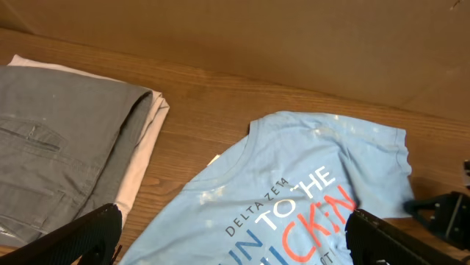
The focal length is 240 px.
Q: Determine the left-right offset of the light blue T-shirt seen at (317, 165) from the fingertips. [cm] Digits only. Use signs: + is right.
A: 15.3
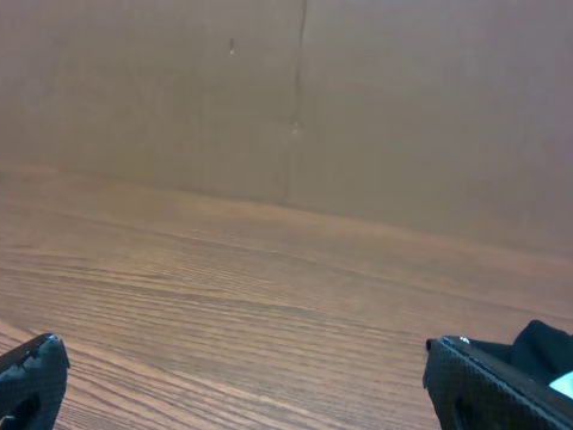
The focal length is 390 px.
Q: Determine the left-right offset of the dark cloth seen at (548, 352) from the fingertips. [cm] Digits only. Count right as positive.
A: 26.4
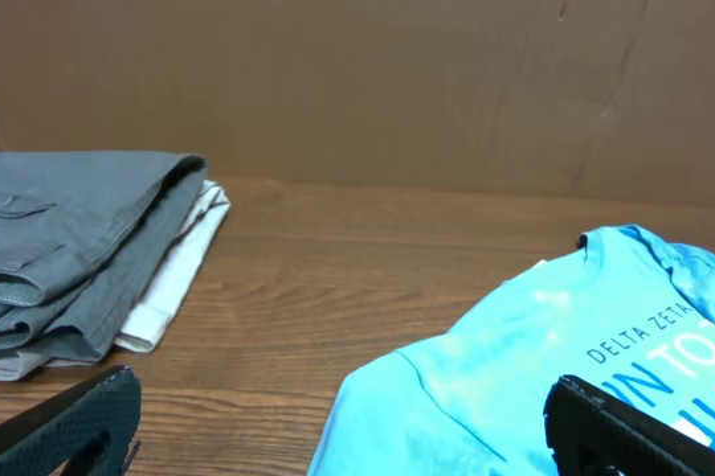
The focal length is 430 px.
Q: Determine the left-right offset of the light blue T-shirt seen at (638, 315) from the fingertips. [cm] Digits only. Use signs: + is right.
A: 27.5
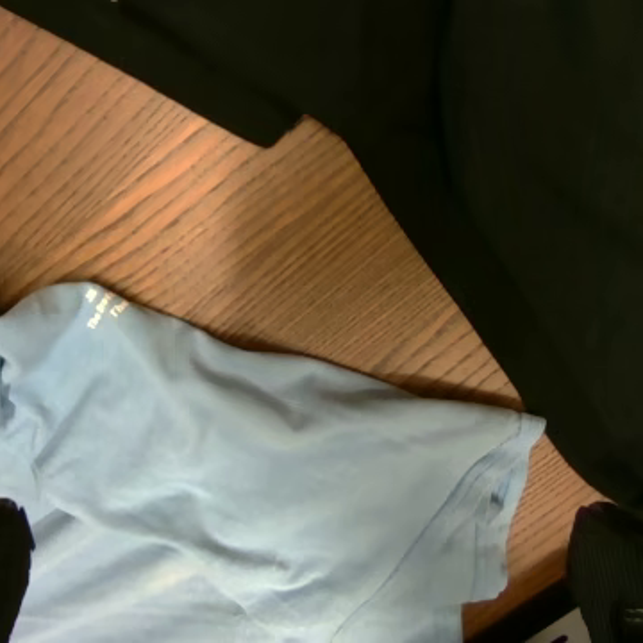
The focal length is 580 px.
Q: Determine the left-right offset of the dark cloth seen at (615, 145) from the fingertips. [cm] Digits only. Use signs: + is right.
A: 16.4
